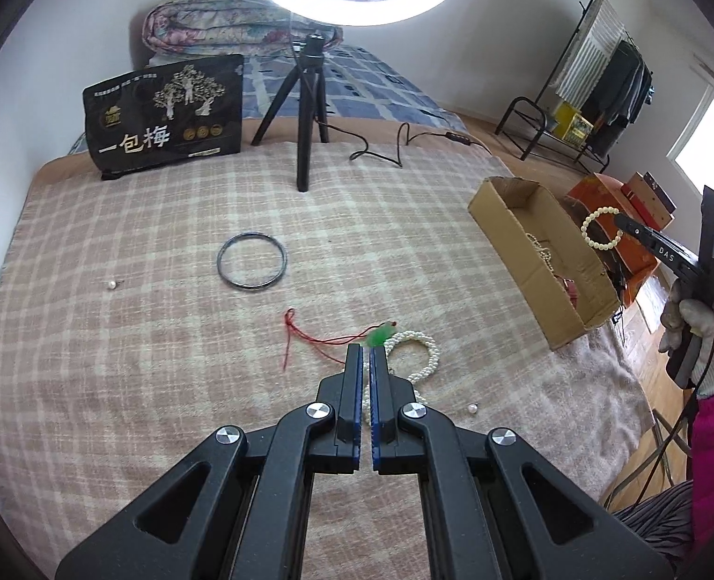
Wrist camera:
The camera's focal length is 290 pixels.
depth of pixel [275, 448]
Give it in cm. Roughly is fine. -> 6
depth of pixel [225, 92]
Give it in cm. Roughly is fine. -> 28
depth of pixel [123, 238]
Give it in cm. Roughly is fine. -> 24
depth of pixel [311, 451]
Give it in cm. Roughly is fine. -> 7
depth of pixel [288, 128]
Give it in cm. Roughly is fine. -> 42
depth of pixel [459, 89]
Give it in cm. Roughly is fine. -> 153
